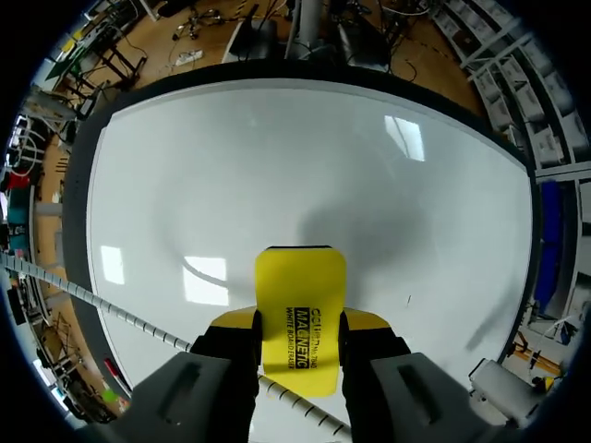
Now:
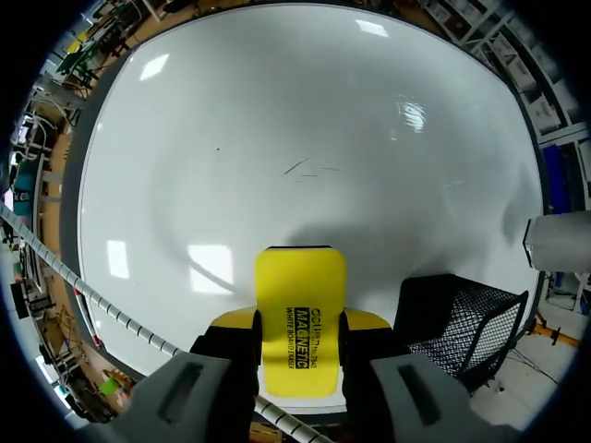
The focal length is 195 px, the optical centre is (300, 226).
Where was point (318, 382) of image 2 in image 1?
moved
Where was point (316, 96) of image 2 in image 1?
hidden
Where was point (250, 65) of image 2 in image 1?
hidden
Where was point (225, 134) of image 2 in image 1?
hidden
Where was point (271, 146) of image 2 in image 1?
hidden
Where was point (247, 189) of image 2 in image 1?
hidden
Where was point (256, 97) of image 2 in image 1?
hidden
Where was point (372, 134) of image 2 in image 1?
hidden
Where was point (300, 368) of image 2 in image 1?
moved
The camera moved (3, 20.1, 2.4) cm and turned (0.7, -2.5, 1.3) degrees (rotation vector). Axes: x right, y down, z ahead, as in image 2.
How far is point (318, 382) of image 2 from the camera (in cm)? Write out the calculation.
In image 1: it moved, so can't triangulate
Depth: about 8.8 cm
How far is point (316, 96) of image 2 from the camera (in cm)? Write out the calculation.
In image 1: hidden, so can't triangulate
Depth: about 15.3 cm
